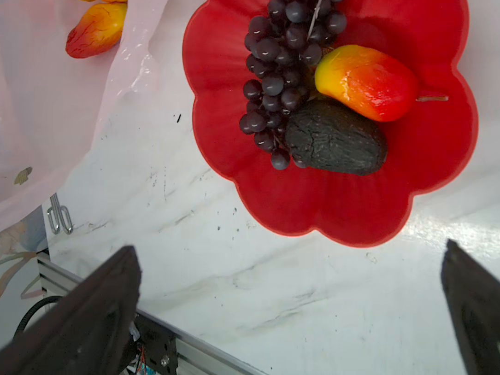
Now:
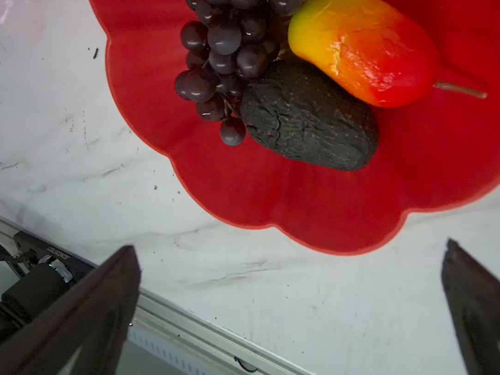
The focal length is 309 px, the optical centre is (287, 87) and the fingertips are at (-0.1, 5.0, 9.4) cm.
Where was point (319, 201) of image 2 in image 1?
[348, 202]
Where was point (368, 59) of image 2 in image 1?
[366, 83]
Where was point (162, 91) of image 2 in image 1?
[230, 134]
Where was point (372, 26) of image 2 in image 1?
[366, 63]
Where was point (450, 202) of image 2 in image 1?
[440, 181]
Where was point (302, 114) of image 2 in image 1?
[327, 129]
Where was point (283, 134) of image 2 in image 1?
[316, 147]
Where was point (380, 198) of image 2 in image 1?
[392, 190]
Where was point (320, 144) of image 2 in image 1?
[343, 152]
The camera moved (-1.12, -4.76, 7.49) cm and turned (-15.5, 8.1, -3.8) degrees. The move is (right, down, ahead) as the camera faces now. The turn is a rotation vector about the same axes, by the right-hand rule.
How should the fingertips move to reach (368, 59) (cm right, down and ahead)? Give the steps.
Same point in image 1: (366, 83)
Lens distortion: small
With the camera's turn undone = (366, 83) rotated by (15.5, -8.1, 3.8) degrees = (326, 2)
Parallax in y = 2 - 59 = -57 px
Pixels from centre = 2 - 87 = -85 px
Depth = (focal length * move down - pixels from centre * move ahead) / parallax = (309 * (-4.76) - (-85) * 7.49) / (-57) = (-1470.84 - (-636.65)) / (-57) = -834.19 / (-57) = 14.6 cm
Right of the camera = (x - centre x) * depth / focal length = (368 - 287) * 14.6 / 309 = 3.8 cm
Down from the camera = (y - centre y) * depth / focal length = (59 - 87) * 14.6 / 309 = -1.3 cm
Offset = (right, down, depth) - fingertips = (3.8, -1.3, 14.6) - (-0.1, 5.0, 9.4) = (3.9, -6.3, 5.2) cm
If I closed now, would that point be between the fingertips? no
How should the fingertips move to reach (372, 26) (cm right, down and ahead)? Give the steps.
Same point in image 1: (366, 63)
Lens distortion: small
With the camera's turn undone = (366, 63) rotated by (15.5, -8.1, 3.8) degrees = (328, -19)
Parallax in y = -19 - 26 = -45 px
Pixels from centre = -19 - 87 = -106 px
Depth = (focal length * move down - pixels from centre * move ahead) / parallax = (309 * (-4.76) - (-106) * 7.49) / (-45) = (-1470.84 - (-793.94)) / (-45) = -676.9 / (-45) = 15.0 cm
Right of the camera ~ 4.1 cm
Down from the camera ~ -2.8 cm
Offset = (right, down, depth) - fingertips = (4.1, -2.8, 15.0) - (-0.1, 5.0, 9.4) = (4.2, -7.8, 5.6) cm
If I closed now, would that point be between the fingertips? no
